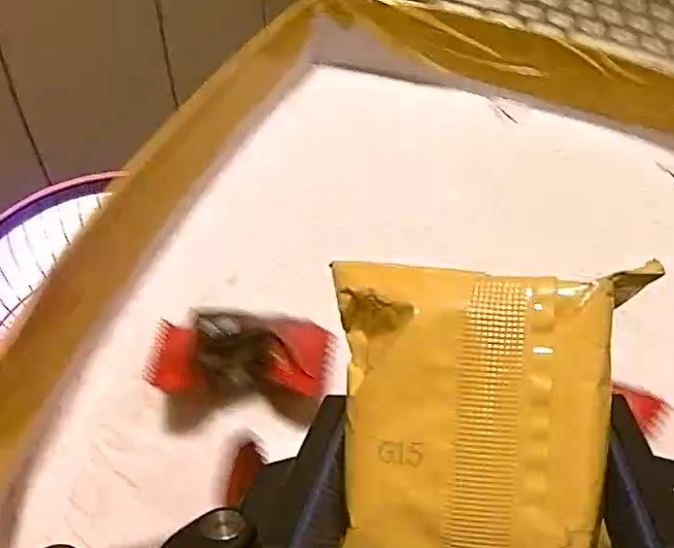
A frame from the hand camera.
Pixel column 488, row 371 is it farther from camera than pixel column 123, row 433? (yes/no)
no
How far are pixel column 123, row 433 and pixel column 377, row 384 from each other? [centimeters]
around 11.2 centimetres
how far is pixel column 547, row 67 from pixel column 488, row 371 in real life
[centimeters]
around 22.1 centimetres
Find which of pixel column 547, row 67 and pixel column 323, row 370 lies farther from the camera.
pixel column 547, row 67
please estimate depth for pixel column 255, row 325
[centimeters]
around 17.7 centimetres
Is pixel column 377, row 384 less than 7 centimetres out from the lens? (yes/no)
no
